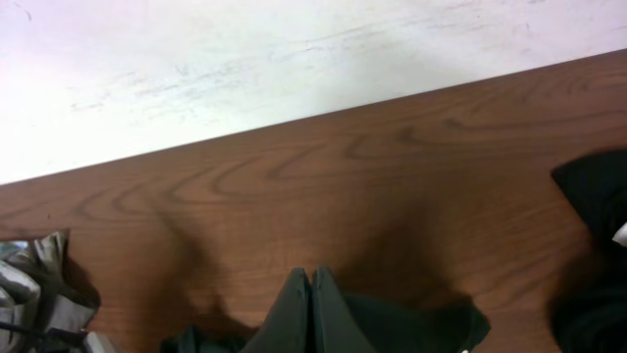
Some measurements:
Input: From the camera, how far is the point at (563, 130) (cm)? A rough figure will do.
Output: around 46 centimetres
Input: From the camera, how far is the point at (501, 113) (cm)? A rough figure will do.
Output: around 49 centimetres
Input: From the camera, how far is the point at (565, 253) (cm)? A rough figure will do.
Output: around 39 centimetres
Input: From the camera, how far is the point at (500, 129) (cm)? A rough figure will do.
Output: around 48 centimetres
